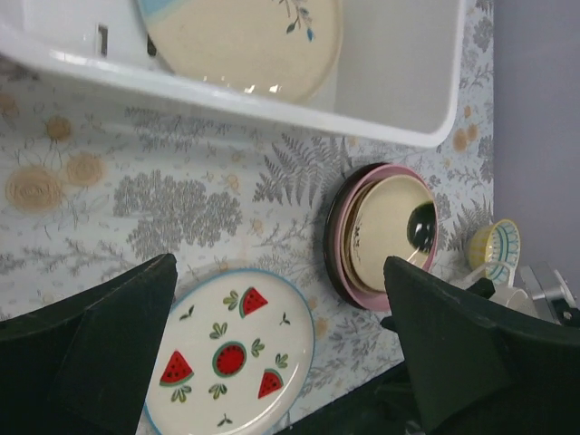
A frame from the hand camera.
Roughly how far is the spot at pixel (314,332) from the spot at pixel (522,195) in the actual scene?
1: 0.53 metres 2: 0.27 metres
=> 1: 0.53 metres
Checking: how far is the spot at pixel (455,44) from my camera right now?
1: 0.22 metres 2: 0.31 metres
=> 2: 0.31 metres
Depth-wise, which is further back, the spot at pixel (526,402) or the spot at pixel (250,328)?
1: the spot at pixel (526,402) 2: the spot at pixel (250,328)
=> 2: the spot at pixel (250,328)
